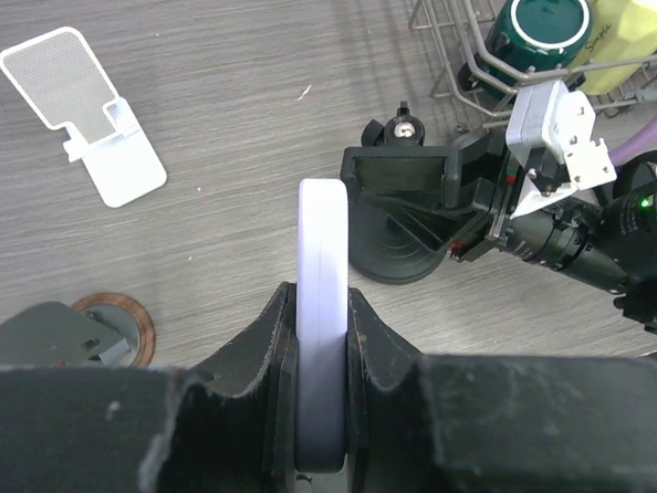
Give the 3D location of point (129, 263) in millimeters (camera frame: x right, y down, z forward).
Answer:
(-196, 17, 427)

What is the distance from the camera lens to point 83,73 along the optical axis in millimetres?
359

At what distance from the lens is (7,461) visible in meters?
0.030

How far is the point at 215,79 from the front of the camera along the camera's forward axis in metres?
0.473

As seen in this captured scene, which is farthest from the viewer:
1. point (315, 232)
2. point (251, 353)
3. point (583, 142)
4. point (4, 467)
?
point (583, 142)

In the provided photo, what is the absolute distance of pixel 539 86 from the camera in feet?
0.784

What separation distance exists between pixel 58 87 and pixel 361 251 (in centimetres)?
30.1

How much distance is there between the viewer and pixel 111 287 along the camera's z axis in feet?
1.380

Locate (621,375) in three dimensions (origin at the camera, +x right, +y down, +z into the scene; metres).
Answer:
(0.023, 0.010, 0.034)

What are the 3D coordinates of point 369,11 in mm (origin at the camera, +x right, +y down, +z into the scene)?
(49, -279, 510)

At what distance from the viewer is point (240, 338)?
0.095m

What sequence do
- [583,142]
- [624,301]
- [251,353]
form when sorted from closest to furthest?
1. [251,353]
2. [583,142]
3. [624,301]

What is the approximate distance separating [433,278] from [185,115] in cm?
31.5

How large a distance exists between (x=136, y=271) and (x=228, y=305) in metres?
0.096

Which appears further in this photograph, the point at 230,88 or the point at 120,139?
the point at 230,88

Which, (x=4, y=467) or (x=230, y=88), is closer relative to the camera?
(x=4, y=467)

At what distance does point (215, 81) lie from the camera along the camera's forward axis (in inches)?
18.61

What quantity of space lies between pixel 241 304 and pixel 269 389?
378mm

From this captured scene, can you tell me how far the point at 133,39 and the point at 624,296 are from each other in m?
0.534

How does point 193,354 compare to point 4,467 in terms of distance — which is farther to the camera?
point 193,354

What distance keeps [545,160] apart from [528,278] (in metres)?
0.272

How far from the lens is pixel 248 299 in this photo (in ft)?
1.419

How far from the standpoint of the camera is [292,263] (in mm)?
444
